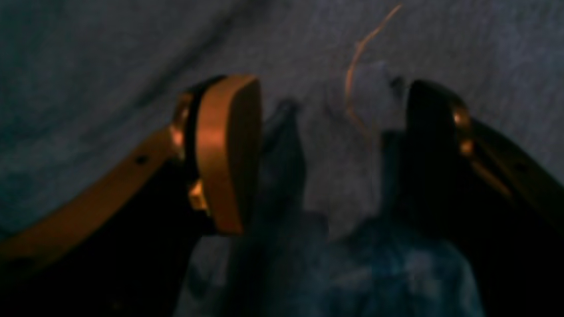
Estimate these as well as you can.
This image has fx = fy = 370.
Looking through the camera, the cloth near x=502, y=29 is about 104 millimetres away.
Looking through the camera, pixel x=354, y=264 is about 143 millimetres away.
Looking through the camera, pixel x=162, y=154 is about 85 millimetres away.
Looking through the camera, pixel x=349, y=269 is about 144 millimetres away.
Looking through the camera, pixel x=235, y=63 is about 148 millimetres away.
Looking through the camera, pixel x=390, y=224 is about 134 millimetres away.
